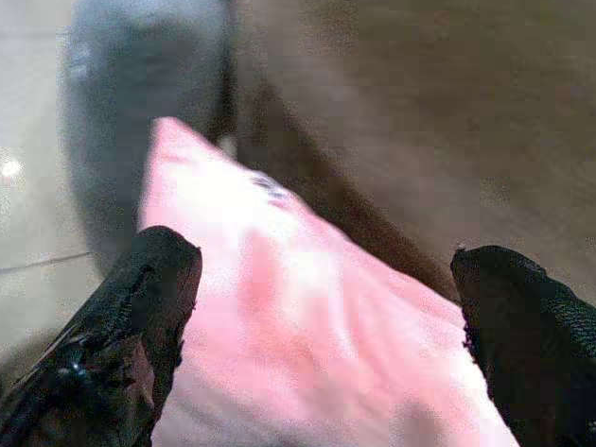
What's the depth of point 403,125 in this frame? 8.3 inches
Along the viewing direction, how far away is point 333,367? 6.2 inches
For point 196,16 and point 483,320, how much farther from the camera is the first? 7.3 inches
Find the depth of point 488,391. 3.3 inches
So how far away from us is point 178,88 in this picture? 11.4 inches
